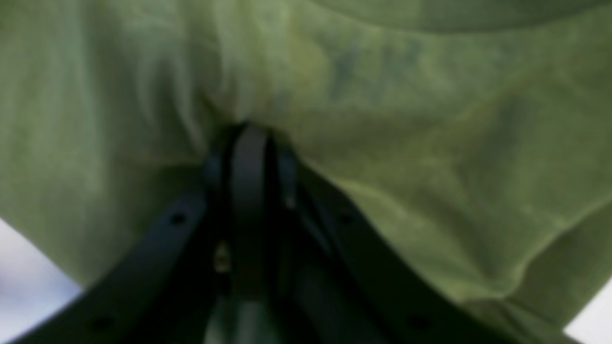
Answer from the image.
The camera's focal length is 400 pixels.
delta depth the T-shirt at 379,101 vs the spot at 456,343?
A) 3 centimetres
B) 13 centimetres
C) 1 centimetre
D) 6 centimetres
D)
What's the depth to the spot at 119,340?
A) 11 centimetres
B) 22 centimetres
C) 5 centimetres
C)
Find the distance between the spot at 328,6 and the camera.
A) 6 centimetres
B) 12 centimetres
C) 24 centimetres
B)
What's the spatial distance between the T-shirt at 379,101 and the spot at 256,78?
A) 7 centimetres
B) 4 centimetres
B)
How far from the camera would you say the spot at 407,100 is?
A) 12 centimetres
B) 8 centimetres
A)
